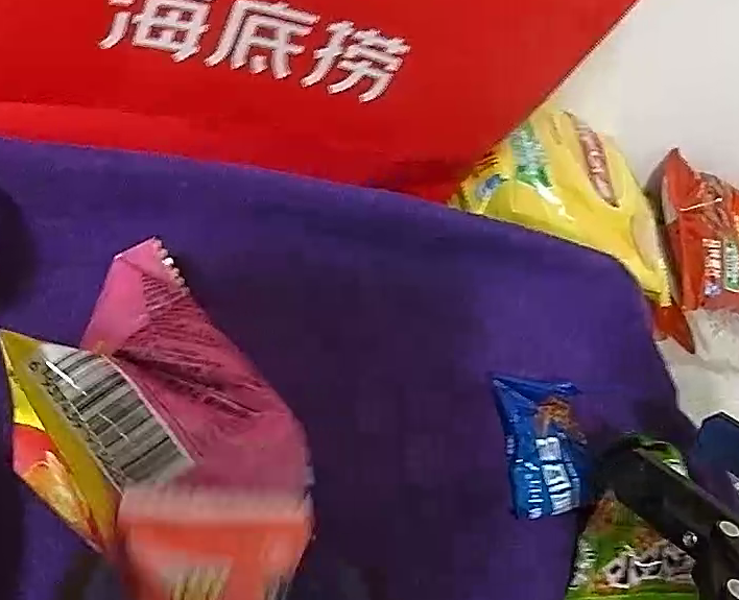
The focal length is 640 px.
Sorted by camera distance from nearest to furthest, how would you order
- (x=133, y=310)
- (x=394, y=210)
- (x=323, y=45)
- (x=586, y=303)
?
(x=133, y=310), (x=323, y=45), (x=394, y=210), (x=586, y=303)

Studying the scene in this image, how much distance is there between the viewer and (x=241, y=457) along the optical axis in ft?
0.429

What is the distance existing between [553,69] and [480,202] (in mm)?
92

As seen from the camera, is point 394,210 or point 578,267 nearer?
point 394,210

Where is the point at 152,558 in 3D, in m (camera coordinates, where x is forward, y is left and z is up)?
(0.108, 0.039, -0.048)

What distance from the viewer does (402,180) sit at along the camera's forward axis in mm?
259

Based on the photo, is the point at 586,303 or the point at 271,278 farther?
the point at 586,303

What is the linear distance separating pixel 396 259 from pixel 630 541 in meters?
0.153

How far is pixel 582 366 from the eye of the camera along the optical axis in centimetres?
30.5

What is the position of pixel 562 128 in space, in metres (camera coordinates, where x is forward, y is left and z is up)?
(0.359, -0.116, 0.102)

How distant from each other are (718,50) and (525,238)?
0.801 ft

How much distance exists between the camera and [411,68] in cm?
21.2

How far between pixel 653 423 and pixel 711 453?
71 millimetres

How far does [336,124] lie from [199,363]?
4.51 inches

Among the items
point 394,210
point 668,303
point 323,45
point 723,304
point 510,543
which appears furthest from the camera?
point 723,304

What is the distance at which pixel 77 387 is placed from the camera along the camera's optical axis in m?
0.121

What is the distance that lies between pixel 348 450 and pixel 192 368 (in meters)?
0.093

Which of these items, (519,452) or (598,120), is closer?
(519,452)

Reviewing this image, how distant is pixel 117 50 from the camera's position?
0.177 meters

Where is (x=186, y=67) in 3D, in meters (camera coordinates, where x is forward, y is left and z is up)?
(0.190, 0.054, 0.075)

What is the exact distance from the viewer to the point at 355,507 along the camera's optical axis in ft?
0.698

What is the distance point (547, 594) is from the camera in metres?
0.236

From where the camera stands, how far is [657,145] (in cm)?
46.8
